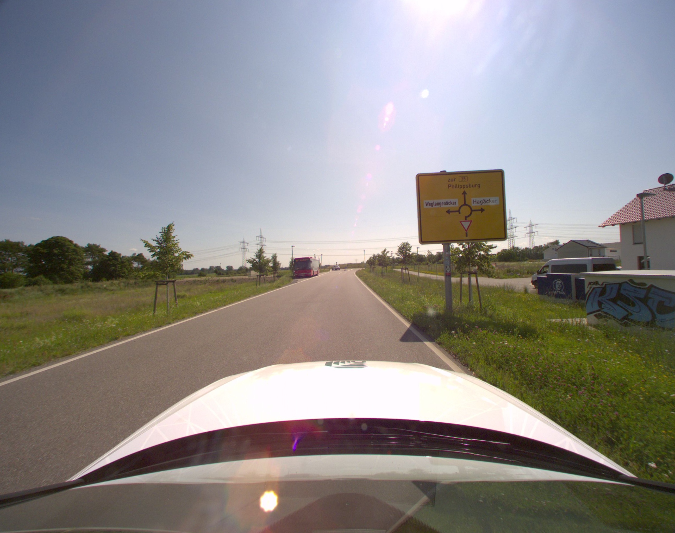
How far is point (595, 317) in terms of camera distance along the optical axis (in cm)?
876

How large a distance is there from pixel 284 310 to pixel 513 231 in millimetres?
8221

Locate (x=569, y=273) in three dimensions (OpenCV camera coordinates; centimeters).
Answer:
(1125, 39, 1248)

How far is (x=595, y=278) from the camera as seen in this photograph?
28.7 feet

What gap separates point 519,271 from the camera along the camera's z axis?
3878cm

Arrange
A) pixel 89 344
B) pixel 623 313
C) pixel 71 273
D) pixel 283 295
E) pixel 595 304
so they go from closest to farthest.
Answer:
pixel 89 344 < pixel 623 313 < pixel 595 304 < pixel 283 295 < pixel 71 273

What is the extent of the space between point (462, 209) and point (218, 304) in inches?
405

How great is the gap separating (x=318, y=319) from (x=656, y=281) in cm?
953

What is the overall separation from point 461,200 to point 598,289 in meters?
5.55

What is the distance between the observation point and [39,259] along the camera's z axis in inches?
2442

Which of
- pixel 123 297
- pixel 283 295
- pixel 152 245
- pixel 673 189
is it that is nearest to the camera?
pixel 152 245

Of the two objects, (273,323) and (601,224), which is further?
(601,224)

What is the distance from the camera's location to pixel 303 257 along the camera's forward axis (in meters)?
37.4

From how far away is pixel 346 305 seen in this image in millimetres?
9699

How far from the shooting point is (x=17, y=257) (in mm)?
71419

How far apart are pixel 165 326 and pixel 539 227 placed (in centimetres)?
1142

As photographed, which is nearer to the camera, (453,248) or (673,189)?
(453,248)

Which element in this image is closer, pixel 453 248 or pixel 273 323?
pixel 273 323

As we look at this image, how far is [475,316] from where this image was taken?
752 cm

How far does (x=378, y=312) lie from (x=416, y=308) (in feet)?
4.10

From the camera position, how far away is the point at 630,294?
25.3 ft

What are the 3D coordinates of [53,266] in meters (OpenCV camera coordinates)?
(-71.82, 0.41, 62.89)

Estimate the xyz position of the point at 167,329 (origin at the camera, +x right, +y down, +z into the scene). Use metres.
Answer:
(-4.41, 1.61, 6.39)
